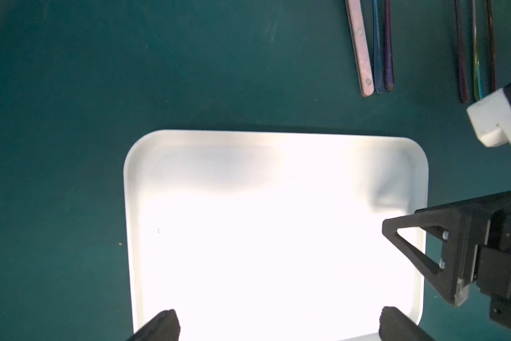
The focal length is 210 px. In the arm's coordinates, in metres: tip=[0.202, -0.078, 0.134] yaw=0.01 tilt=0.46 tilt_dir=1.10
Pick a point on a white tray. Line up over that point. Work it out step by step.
White tray: at (259, 249)
Going straight down, the gripper lands at: (253, 234)
Gap right in the image ~ 0.007 m
Gap up in the image ~ -0.016 m
Image right, in the arm's axes = (cos(yaw), sin(yaw)) = (cos(0.01), sin(0.01)) = (1.000, 0.010)
Image up, in the arm's axes = (-sin(yaw), cos(yaw)) = (-0.010, 1.000)
Move = gap right * image right + gap up * image up = 0.007 * (1.000, 0.010) + (-0.016) * (-0.010, 1.000) = (0.007, -0.016) m
Goal = tip + move = (0.202, -0.078) + (0.007, -0.016) = (0.209, -0.094) m
Length of the move = sqrt(0.007**2 + (-0.016)**2) = 0.017 m
Already lined up (within 0.02 m)? 0.017 < 0.02, so yes
